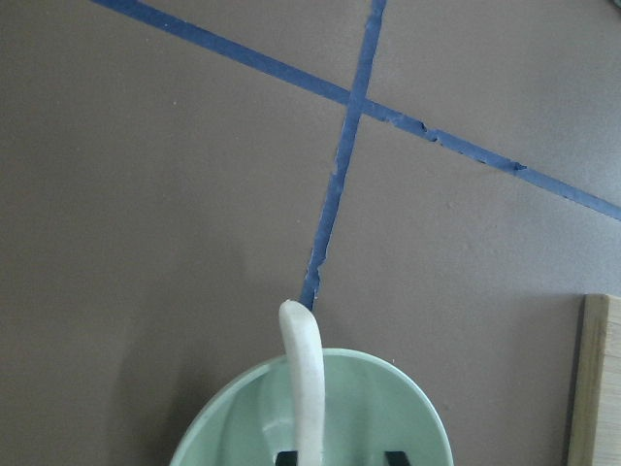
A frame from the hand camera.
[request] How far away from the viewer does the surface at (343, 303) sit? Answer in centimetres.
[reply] I'd say 26 cm.
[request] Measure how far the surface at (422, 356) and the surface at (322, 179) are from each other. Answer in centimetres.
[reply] About 13 cm, straight-line.
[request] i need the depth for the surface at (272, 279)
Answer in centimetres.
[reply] It's 25 cm away.
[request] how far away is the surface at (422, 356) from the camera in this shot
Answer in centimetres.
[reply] 28 cm or so.
